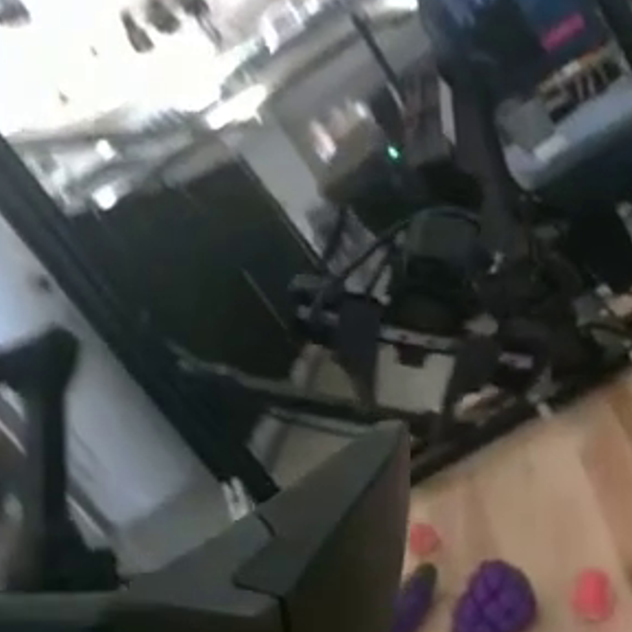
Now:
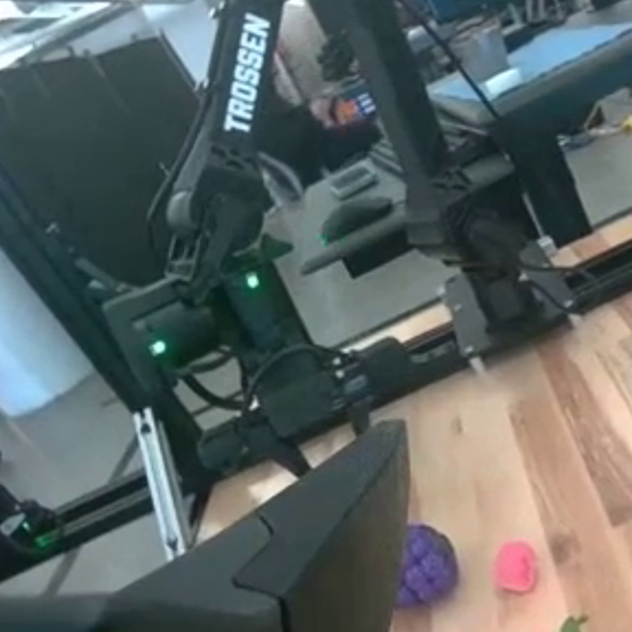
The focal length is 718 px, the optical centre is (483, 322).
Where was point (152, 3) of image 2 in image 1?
[230, 133]
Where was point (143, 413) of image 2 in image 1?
[231, 483]
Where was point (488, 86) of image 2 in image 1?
[537, 154]
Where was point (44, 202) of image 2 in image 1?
[138, 296]
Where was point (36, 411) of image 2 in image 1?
[142, 516]
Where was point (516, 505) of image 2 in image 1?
[591, 539]
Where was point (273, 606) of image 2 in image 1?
on the gripper
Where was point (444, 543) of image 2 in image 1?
[520, 576]
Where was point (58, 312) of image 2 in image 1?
[153, 395]
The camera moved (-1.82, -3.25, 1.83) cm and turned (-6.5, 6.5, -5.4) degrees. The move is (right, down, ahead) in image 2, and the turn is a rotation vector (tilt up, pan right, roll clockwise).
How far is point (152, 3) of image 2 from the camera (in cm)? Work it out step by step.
Same point in image 1: (230, 133)
Lens distortion: small
With the camera's turn undone = (230, 133) rotated by (6.5, -6.5, 5.4) degrees = (147, 2)
Shift in x = 147 - 152 = -5 px, too small to triangulate
Estimated depth ≈ 426.1 cm
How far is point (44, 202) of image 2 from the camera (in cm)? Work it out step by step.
Same point in image 1: (138, 296)
Lens distortion: small
With the camera's turn undone = (138, 296) rotated by (6.5, -6.5, 5.4) degrees = (34, 170)
Shift in y = 170 - 202 = -32 px
Pixels from centre = 170 - 322 = -152 px
Depth = (focal length × move down - pixels from centre × move ahead) / shift = (718 × (-3.25) - (-152) × 1.83) / (-32) = (-2333.5 - (-278.16)) / (-32) = -2055.34 / (-32) = 64.2 cm
